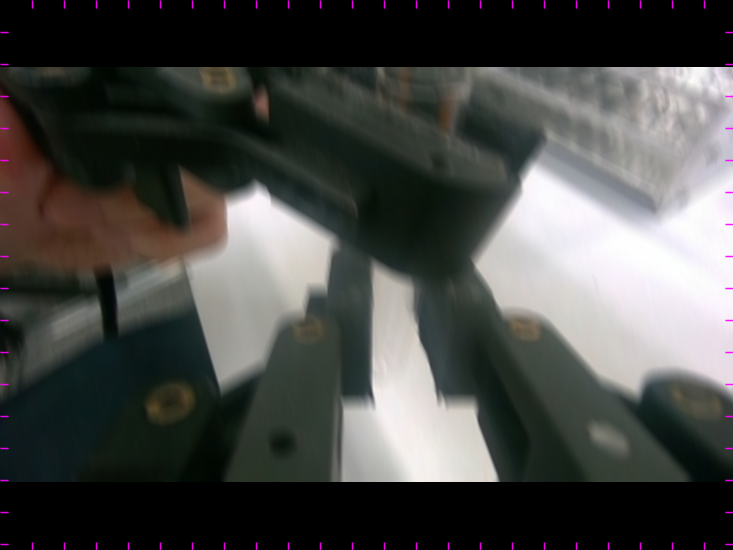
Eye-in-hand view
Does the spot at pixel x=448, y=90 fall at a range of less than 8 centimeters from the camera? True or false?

True.

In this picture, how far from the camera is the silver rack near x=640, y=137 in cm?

21.5 centimeters.

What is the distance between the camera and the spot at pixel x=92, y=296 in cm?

115.4 centimeters.

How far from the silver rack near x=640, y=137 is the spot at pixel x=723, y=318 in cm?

10.7 centimeters.

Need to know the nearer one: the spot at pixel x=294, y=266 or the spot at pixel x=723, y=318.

The spot at pixel x=723, y=318.

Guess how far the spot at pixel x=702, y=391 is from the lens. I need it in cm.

5.9 centimeters.

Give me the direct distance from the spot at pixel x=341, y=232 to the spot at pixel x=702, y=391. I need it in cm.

6.4 centimeters.

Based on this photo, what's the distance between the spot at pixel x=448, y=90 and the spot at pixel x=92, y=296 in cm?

139.3 centimeters.

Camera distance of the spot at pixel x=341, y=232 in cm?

6.9 centimeters.

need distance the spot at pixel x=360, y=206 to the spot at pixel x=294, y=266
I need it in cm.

20.2 centimeters.

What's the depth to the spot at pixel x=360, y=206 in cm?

6.1 centimeters.

